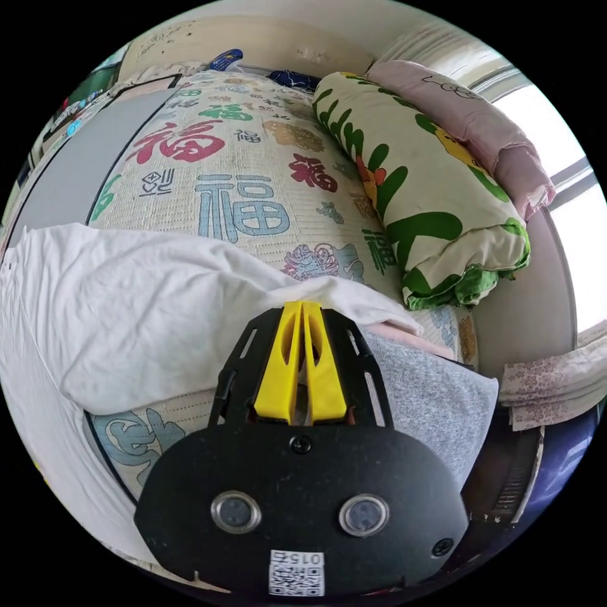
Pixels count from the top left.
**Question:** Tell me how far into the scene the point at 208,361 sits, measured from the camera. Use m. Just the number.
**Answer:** 0.250

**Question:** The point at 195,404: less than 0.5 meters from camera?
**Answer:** yes

